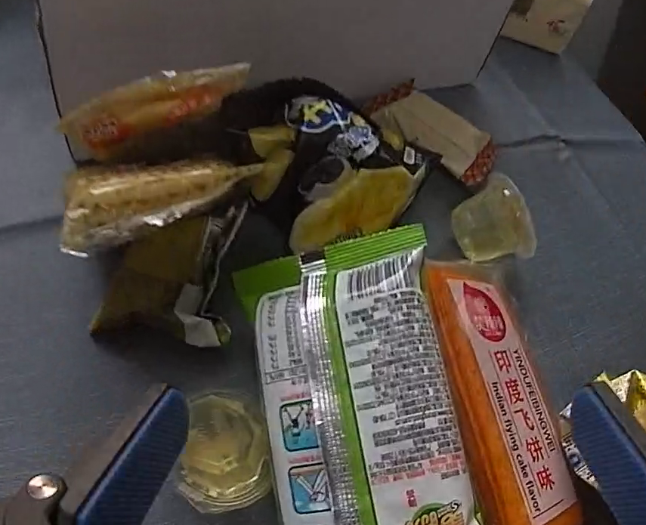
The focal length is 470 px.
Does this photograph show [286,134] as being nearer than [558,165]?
Yes

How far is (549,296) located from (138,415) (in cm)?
21.4

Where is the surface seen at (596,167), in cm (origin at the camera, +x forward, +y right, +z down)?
(30.4, 20.6, -7.3)

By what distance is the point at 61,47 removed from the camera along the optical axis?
0.549ft

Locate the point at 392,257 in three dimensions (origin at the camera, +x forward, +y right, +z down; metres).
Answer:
(0.169, 0.025, -0.002)

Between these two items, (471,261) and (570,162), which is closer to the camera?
(471,261)

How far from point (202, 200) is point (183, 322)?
0.155 feet

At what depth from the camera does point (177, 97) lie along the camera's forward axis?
17.0 cm

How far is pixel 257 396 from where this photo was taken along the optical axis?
0.181 m

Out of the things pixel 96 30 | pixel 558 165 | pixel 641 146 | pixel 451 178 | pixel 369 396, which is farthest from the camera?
pixel 641 146

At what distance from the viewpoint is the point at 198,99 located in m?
0.172

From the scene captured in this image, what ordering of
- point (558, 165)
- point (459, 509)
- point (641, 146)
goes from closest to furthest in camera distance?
point (459, 509) < point (558, 165) < point (641, 146)

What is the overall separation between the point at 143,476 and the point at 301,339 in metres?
0.086

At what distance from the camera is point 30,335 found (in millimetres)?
175

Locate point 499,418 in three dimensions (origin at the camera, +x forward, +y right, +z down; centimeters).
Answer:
(16.1, 6.6, 6.0)

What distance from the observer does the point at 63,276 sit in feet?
0.633

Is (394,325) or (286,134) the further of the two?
(286,134)

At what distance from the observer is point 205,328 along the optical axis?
0.180 meters

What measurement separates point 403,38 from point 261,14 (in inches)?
3.85

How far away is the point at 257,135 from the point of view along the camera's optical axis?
7.45 inches

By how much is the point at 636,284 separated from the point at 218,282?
250 mm

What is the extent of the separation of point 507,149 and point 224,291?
210 millimetres

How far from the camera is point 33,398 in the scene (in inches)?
6.38
